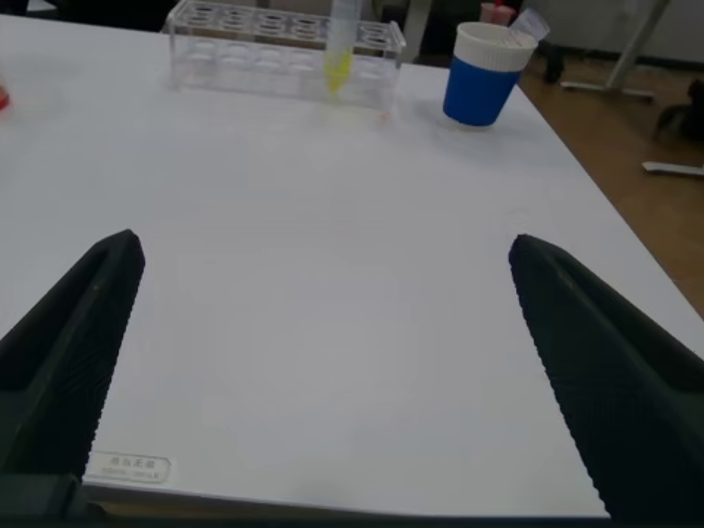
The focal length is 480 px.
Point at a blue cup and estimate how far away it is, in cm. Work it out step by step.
Location: (495, 49)
Edge pixels: (451, 68), (517, 82)
Span in the image = √((517 - 451)² + (82 - 68)²) = 67 px
True span ≈ 6.5 cm
Depth = focal length × true span / span in the image = 480 × 6.5 / 67 = 46.6 cm
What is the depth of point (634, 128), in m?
2.38
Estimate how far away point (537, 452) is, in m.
0.24
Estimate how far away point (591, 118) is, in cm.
242.3
